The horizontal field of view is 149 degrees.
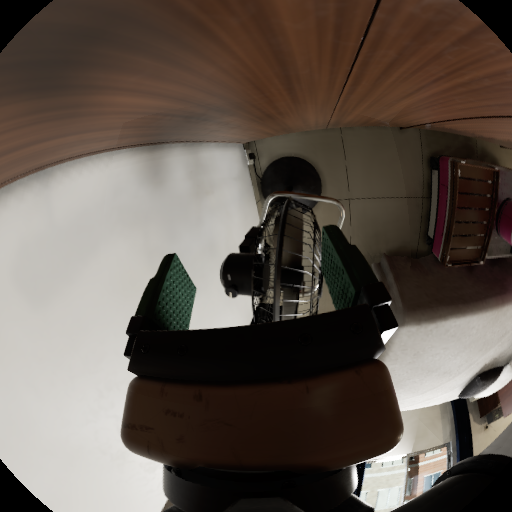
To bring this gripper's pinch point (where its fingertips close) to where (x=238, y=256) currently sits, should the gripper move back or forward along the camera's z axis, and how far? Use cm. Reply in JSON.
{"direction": "forward", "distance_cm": 23.7}

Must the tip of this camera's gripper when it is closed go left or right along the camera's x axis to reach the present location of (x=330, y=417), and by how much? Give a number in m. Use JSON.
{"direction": "right", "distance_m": 0.023}

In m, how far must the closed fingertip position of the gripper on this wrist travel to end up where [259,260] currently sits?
0.224

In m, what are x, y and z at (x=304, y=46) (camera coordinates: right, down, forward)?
(0.046, -0.200, 0.106)

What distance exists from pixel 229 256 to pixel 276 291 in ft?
0.569

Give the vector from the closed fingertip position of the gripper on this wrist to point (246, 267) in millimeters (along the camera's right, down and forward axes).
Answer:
(-14, 17, 216)

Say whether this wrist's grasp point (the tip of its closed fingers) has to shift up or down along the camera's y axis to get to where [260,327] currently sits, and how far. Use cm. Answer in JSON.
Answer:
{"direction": "down", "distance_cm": 2.1}

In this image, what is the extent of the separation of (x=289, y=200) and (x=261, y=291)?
165mm

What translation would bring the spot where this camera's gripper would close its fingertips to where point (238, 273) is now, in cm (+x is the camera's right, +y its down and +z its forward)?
(-2.8, 2.8, 21.7)

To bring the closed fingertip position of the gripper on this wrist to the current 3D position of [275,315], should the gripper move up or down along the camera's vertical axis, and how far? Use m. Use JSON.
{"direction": "down", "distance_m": 0.067}

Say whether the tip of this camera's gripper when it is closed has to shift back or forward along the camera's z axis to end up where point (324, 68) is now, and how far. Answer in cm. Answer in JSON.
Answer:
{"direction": "forward", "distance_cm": 2.4}

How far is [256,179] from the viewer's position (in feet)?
3.473

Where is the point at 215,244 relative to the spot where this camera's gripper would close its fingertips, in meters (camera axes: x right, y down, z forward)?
(-0.135, -0.043, 0.528)

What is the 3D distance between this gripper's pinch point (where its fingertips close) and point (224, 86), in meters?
0.234

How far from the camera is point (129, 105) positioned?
14.7 cm

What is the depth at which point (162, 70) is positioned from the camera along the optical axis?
10.7 cm

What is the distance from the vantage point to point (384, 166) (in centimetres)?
80.6

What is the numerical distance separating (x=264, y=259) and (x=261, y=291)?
0.059 m

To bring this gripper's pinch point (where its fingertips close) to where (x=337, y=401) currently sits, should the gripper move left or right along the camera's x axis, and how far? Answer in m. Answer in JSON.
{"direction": "right", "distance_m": 0.025}

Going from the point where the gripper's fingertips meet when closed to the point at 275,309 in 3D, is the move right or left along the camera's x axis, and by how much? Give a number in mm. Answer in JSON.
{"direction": "right", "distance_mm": 26}
